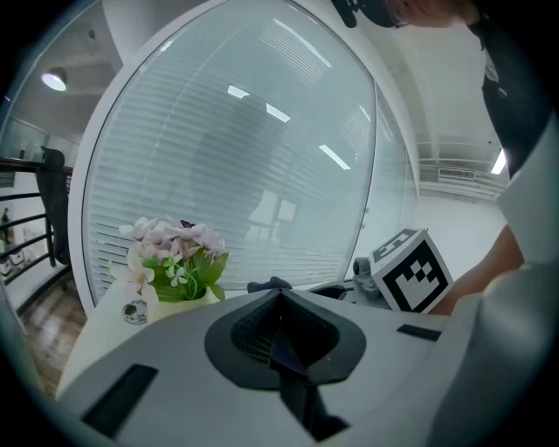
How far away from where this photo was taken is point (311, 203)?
18.40 inches

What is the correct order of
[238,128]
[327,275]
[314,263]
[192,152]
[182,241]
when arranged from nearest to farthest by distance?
[182,241] → [192,152] → [238,128] → [314,263] → [327,275]

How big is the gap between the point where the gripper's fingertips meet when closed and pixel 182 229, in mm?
183

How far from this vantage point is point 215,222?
1.044 feet

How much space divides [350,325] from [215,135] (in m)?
0.396

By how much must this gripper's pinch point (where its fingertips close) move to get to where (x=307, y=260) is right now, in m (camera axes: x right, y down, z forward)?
(0.110, 0.091, 0.406)

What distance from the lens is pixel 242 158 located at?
12.52 inches

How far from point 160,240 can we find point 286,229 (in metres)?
0.342

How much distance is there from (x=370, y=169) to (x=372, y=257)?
77.4 centimetres

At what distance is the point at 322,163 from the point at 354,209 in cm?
31.8

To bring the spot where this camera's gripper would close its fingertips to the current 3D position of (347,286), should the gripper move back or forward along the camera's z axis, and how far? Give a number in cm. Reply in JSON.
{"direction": "forward", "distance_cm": 4.3}

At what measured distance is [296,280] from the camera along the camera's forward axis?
50.7 centimetres

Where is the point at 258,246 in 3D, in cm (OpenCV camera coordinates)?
(-6.3, 6.6, 39.5)

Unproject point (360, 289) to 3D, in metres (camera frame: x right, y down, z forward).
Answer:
(0.092, 0.073, 0.127)

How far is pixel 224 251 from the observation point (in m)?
0.236

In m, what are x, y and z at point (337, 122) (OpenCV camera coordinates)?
(0.254, -0.444, 0.457)

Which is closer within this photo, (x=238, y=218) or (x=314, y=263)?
(x=238, y=218)

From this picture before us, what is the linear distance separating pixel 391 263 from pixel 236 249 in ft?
1.148

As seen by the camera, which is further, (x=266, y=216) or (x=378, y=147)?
(x=378, y=147)

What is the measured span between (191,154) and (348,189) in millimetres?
615

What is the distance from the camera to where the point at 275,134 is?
1.132 feet

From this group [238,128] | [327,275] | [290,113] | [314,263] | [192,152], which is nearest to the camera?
[192,152]

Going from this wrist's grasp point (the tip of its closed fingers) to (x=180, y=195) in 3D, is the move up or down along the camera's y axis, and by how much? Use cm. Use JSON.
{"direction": "up", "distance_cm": 12.1}

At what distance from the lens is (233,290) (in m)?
0.354

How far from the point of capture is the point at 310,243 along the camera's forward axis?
0.503m

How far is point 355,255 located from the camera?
2.312 ft
